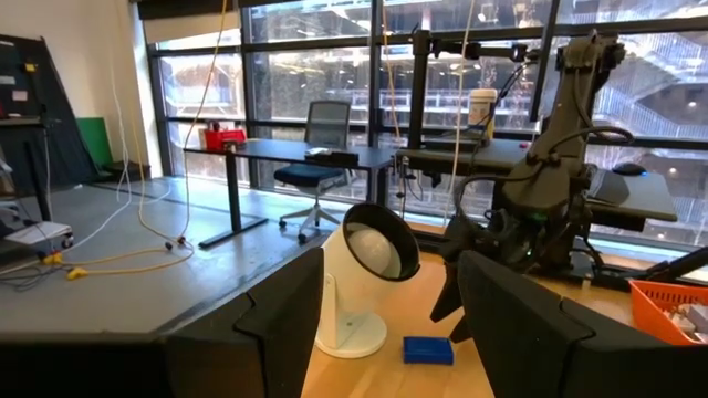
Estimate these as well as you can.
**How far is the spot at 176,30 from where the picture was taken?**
415 cm

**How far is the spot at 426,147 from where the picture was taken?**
128 cm

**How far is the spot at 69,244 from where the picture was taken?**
275 cm

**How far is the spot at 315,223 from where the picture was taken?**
323 cm

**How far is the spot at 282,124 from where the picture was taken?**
396 cm

